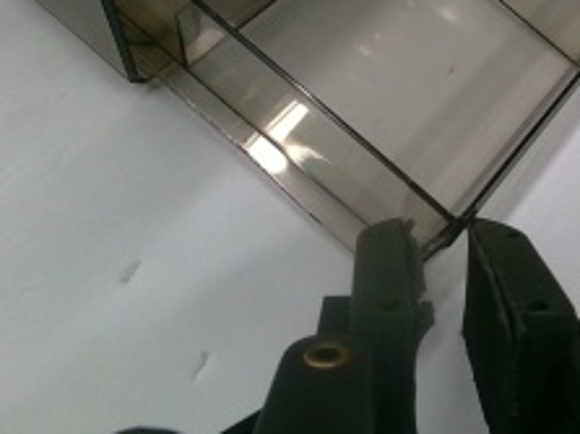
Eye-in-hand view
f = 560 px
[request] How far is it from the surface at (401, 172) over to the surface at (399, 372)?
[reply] 4.8 cm
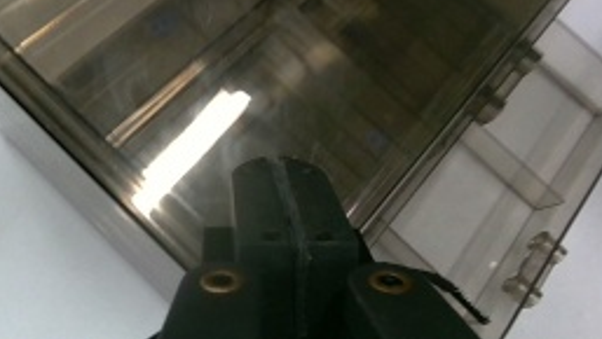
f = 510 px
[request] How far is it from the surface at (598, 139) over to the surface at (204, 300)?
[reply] 28.8 cm
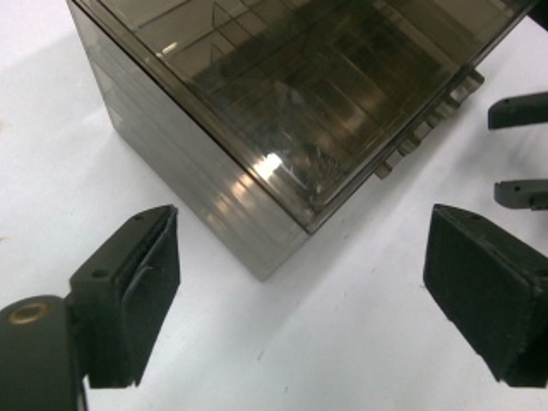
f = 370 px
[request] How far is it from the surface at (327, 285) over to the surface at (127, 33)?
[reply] 16.8 cm
